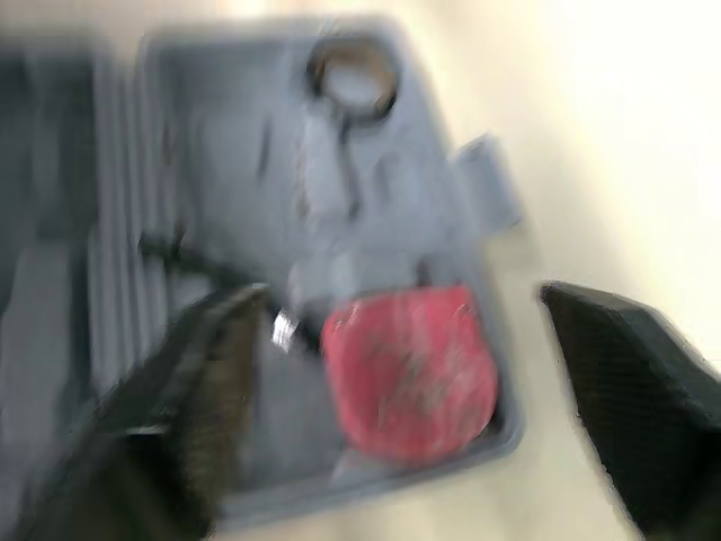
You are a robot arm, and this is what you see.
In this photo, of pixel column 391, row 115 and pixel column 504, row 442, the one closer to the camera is pixel column 504, row 442.
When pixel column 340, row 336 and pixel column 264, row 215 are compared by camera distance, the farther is pixel column 264, row 215.
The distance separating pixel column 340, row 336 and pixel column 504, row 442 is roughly 6.7 centimetres.
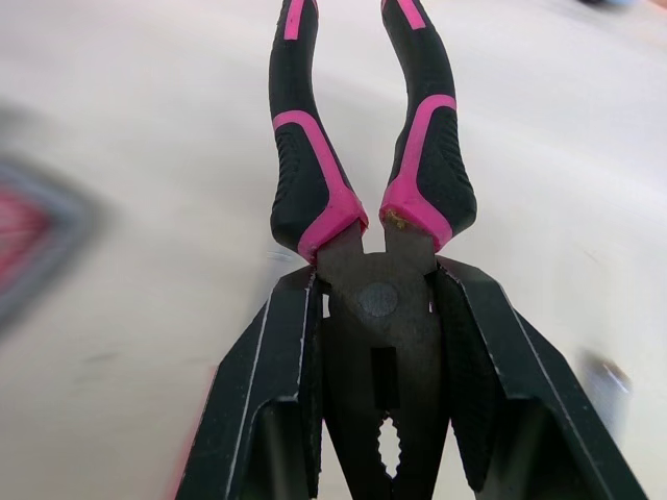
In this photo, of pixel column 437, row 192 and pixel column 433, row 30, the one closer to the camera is pixel column 437, row 192.
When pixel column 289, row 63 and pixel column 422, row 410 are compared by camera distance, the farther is pixel column 289, row 63.
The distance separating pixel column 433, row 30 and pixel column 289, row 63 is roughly 4.1 centimetres.
